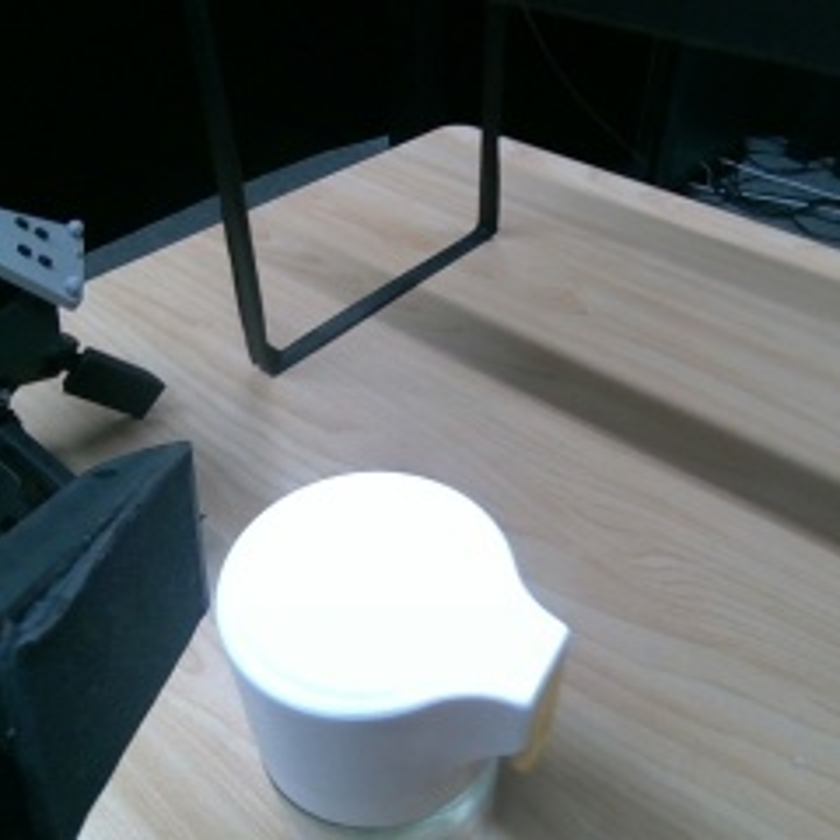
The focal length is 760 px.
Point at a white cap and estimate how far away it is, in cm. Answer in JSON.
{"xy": [379, 635], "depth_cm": 13.4}
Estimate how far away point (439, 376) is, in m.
0.40
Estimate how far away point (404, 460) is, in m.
0.35
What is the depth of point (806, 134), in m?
2.18
